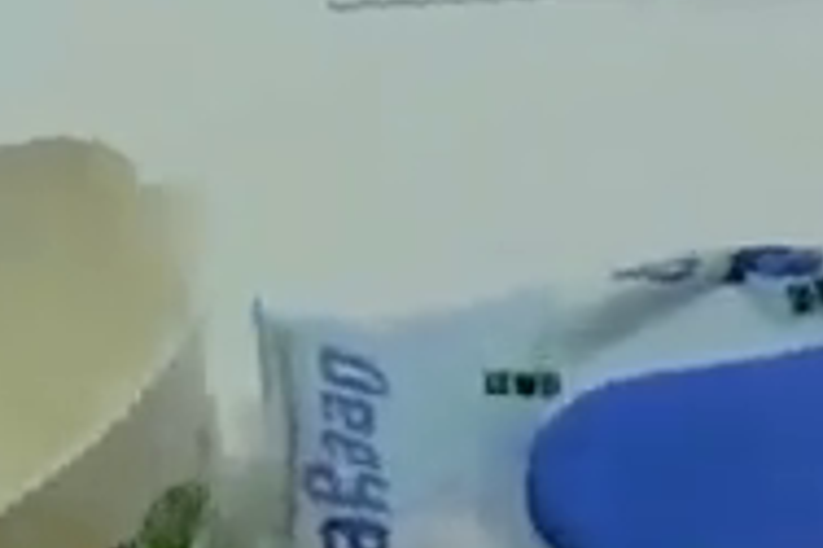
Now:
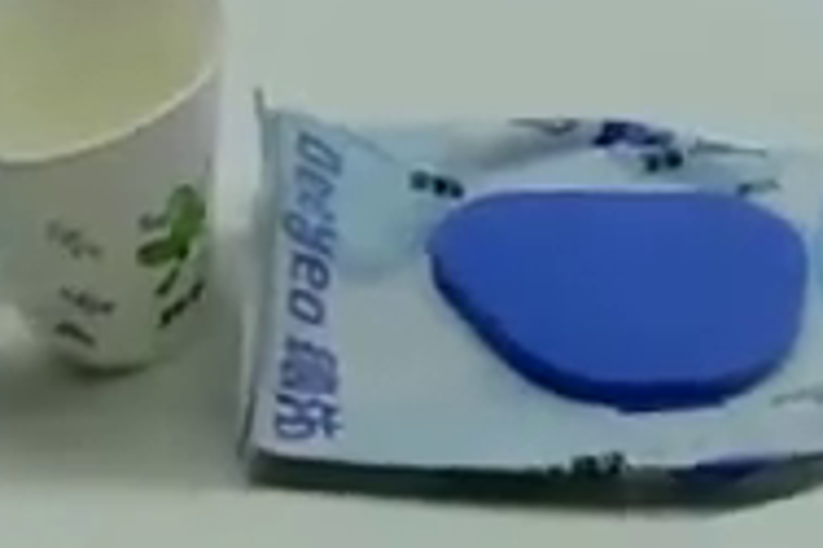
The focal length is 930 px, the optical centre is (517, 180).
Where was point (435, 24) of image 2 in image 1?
[499, 125]
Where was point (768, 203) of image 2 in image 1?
out of view
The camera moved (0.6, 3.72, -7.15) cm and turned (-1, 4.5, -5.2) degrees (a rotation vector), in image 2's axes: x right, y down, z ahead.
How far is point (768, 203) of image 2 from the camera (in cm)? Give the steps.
Same point in image 1: out of view, so can't triangulate
Estimated depth: about 28.8 cm
